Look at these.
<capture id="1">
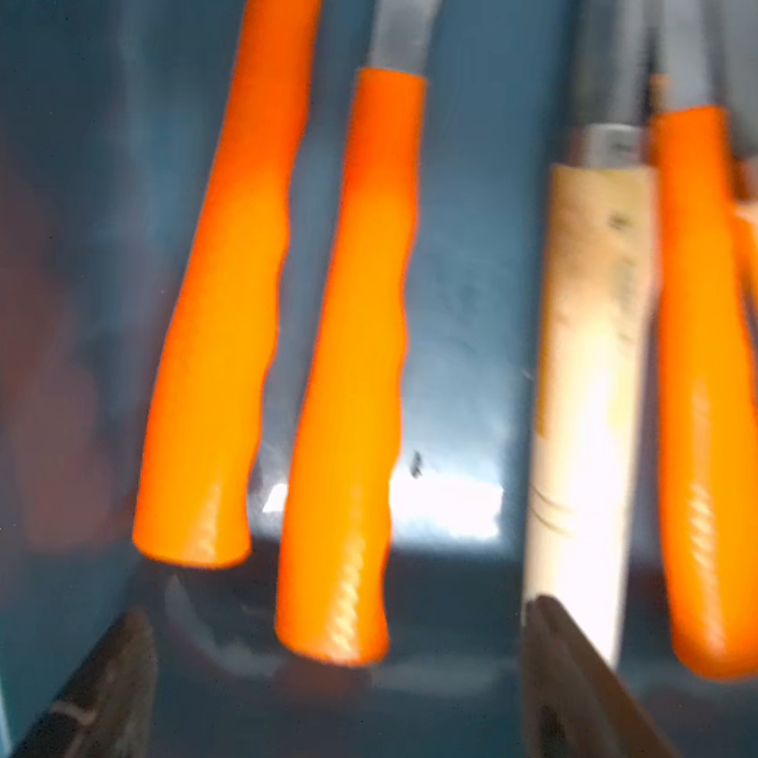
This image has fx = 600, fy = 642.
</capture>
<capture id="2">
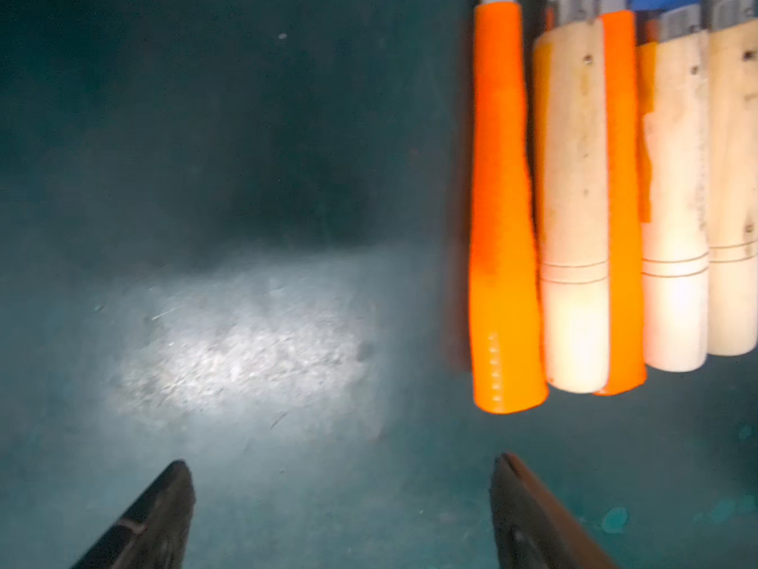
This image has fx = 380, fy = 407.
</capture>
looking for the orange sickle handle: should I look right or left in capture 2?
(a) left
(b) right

(b)

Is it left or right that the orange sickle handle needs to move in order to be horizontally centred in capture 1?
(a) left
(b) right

(b)

